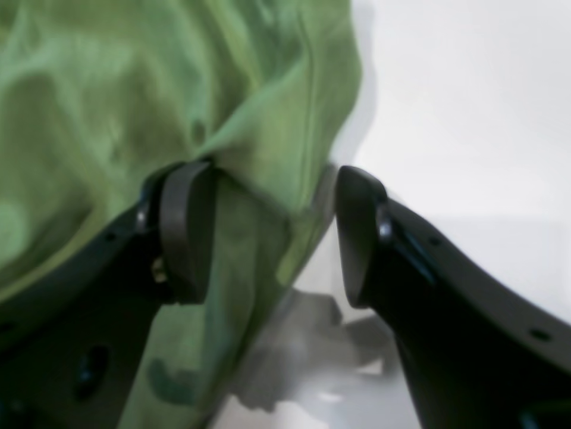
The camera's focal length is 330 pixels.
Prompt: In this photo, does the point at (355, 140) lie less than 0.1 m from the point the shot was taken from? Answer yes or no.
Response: No

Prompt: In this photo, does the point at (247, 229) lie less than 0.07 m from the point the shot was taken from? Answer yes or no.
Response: No

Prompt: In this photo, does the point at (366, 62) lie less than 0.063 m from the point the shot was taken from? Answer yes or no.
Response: No

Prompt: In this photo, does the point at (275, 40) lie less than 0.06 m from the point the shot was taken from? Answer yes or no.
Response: No

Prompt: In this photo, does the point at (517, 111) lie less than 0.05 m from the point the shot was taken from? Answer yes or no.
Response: No

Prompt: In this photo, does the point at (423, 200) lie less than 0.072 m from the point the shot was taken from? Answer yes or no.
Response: No

